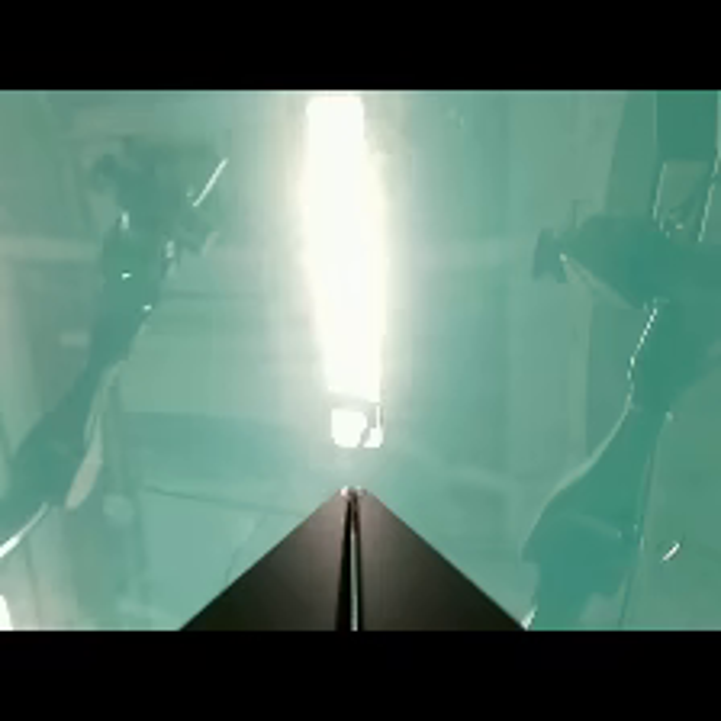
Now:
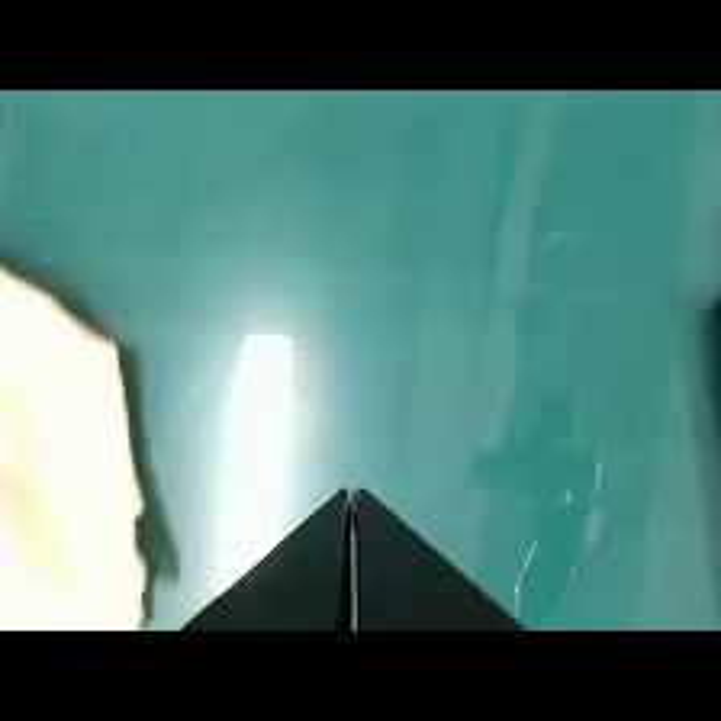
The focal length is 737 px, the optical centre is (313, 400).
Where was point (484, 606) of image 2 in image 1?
on the gripper
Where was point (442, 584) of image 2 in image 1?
on the gripper
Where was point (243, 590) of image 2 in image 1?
on the gripper
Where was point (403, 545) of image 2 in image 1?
on the gripper
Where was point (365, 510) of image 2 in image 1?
on the gripper
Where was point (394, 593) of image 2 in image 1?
on the gripper
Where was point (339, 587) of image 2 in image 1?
on the gripper
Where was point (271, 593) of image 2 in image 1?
on the gripper
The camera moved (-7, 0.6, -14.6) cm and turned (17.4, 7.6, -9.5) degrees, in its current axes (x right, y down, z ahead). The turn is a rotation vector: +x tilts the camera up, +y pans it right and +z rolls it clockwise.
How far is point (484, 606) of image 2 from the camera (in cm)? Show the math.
Match in image 1: it moves with the camera, so can't triangulate
Depth by eye: about 11.3 cm
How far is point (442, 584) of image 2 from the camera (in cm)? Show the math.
Match in image 1: it moves with the camera, so can't triangulate
Depth by eye: about 12.1 cm
